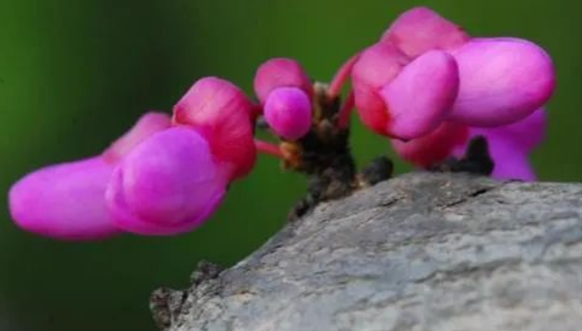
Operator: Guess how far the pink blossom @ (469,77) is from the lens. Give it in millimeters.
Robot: It's about 165mm away.
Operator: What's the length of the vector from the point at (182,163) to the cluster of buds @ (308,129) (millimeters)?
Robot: Approximately 11mm.
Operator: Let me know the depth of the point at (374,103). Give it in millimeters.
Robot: I'd estimate 167mm.
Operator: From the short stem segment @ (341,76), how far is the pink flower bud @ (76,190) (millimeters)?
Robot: Best guess: 18mm.
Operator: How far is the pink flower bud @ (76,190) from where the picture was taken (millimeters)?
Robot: Around 171mm.
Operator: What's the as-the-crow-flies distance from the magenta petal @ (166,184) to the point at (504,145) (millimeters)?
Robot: Around 29mm, point to point.
